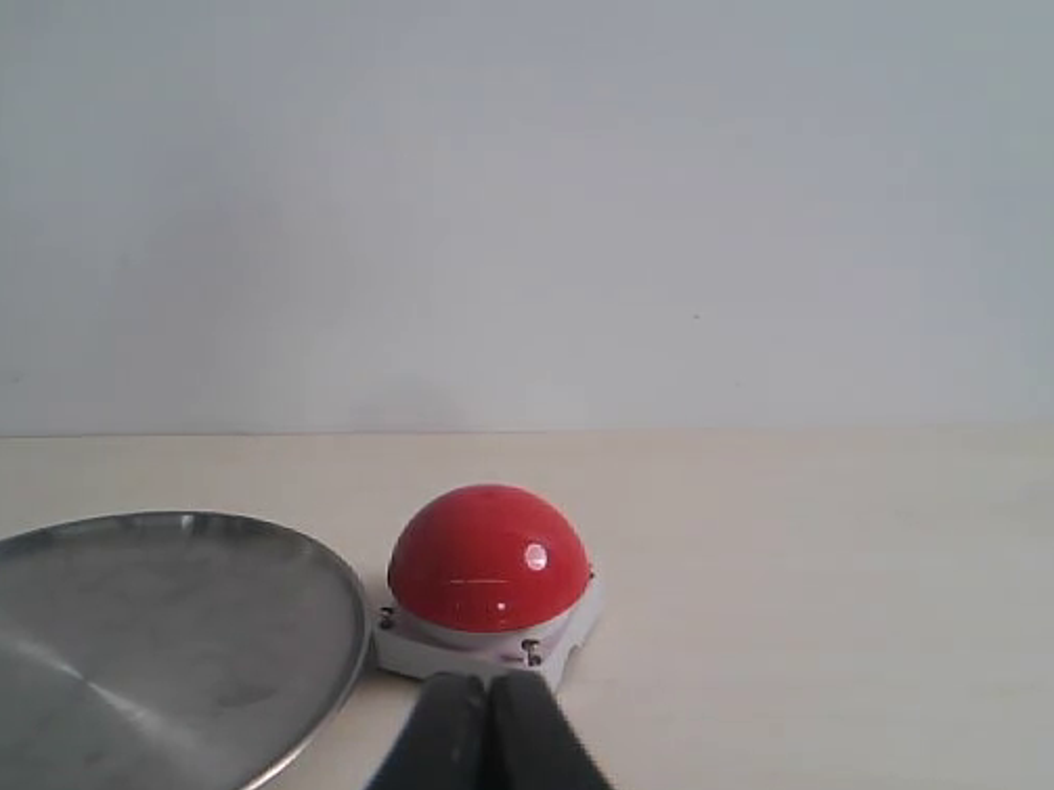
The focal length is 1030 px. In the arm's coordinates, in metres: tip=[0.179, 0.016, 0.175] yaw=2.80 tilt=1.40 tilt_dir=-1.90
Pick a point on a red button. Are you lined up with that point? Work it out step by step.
Red button: pixel (487, 560)
Spot straight below the gripper: below the image
Offset right in the image ≈ -0.003 m
Offset up in the image ≈ 0.280 m
Image right, in the arm's axes = (cos(yaw), sin(yaw)) = (cos(2.80), sin(2.80)) = (-0.942, 0.335)
Image up, in the arm's axes = (-sin(yaw), cos(yaw)) = (-0.335, -0.942)
Move = offset right × image right + offset up × image up = -0.003 × (-0.942, 0.335) + 0.280 × (-0.335, -0.942) = (-0.091, -0.265) m
New position = tip + move = (0.179, 0.016) + (-0.091, -0.265) = (0.088, -0.249) m
Distance to move = √((-0.091)² + (-0.265)²) = 0.280 m
Lined up (within 0.02 m)? 0.280 ≥ 0.02, so no
